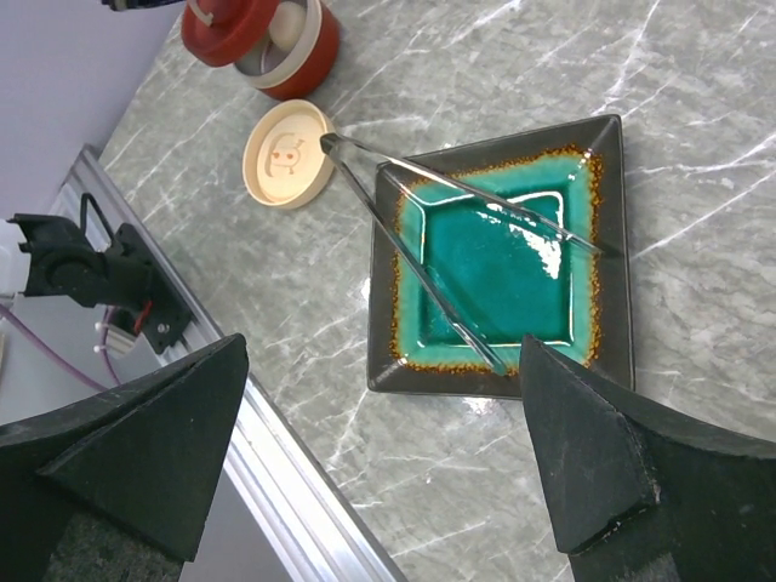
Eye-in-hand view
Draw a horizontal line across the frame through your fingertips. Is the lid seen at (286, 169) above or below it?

Above

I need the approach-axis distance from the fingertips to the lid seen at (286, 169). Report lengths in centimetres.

Roughly 34.9 cm

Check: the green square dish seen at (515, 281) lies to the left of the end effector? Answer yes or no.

No

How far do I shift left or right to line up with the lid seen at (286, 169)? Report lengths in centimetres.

11.7 cm to the left

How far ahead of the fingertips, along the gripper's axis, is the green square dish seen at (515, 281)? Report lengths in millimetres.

Roughly 162 mm

